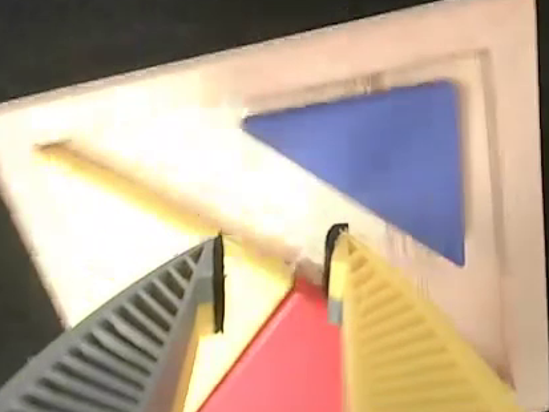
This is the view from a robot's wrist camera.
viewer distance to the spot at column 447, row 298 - 16 cm
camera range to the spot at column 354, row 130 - 13 cm
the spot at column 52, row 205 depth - 14 cm
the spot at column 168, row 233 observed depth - 14 cm
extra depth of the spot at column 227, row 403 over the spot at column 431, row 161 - 3 cm
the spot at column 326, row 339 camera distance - 15 cm
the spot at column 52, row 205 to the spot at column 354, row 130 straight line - 7 cm
